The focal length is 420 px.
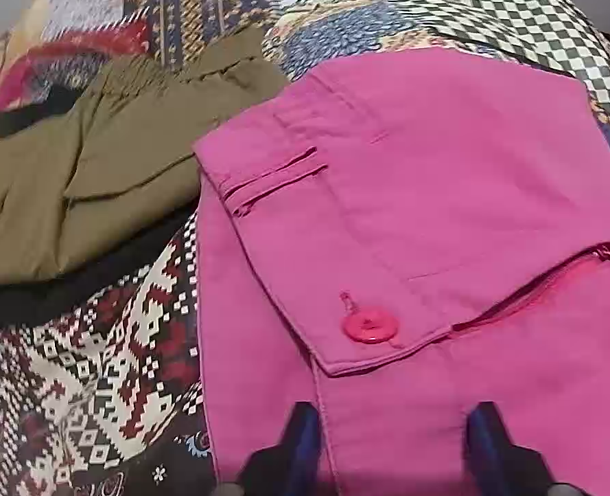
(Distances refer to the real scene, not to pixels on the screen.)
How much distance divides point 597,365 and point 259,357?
0.367 ft

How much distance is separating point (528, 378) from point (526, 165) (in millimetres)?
122

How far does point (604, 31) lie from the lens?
1525mm

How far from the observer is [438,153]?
191 mm

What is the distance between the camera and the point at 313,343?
124 mm

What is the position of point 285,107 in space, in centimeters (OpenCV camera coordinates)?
(-1.3, -7.5, 21.7)

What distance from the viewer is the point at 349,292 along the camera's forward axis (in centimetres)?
14.0

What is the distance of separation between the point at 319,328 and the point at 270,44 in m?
0.344

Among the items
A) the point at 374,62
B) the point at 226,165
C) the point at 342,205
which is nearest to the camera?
the point at 342,205

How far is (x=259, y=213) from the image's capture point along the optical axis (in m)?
0.179

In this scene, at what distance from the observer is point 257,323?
141mm

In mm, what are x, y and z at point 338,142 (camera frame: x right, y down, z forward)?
(15, -50, 197)

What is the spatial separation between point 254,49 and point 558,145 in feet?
0.781

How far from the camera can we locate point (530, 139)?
0.679 ft

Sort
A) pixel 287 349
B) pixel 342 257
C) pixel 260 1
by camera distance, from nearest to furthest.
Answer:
pixel 287 349 < pixel 342 257 < pixel 260 1

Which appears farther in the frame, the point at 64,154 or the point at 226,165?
the point at 64,154

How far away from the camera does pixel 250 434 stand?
11.4cm

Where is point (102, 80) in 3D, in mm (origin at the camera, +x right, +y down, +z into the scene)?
(-187, -152, 326)

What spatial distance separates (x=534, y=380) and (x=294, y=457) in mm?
76

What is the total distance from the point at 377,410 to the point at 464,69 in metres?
0.212

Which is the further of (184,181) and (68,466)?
(184,181)

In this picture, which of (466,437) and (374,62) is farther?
(374,62)

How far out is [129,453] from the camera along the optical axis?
142 millimetres
